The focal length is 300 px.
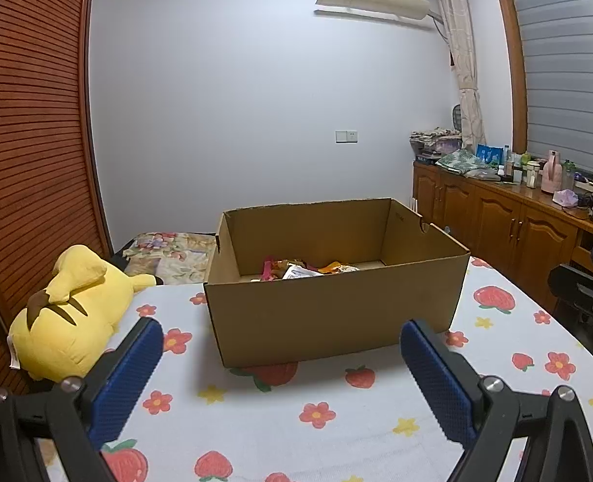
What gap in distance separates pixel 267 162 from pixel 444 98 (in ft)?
5.240

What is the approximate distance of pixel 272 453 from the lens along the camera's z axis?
0.227 metres

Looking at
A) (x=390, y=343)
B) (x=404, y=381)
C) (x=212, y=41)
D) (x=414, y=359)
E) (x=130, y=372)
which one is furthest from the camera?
(x=212, y=41)

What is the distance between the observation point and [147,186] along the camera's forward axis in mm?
2008

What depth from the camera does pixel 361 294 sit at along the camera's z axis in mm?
307

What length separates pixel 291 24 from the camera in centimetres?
173.5

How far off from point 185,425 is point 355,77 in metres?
2.281

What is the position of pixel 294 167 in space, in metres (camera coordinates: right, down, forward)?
(-0.016, -0.543, 2.155)

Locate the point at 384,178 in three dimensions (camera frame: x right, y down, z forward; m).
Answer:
(0.711, -0.497, 2.298)

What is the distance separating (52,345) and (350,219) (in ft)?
2.022

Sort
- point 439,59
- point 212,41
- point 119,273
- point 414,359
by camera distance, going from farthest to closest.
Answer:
point 439,59, point 212,41, point 119,273, point 414,359

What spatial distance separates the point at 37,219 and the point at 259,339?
84.8 cm

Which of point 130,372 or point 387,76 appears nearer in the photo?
point 130,372

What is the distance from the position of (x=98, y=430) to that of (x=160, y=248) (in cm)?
133.5

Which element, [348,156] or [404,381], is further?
[348,156]

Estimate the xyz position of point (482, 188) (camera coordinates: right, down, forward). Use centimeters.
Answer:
(111.0, -30.5, 151.3)

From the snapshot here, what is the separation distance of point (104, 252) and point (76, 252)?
2.036 feet

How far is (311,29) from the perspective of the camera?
5.813ft

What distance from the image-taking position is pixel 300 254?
1.759ft

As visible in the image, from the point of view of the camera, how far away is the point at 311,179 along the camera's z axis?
2211 millimetres

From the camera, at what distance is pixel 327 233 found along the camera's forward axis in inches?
20.87

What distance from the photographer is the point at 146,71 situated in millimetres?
1684

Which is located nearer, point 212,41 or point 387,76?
point 212,41
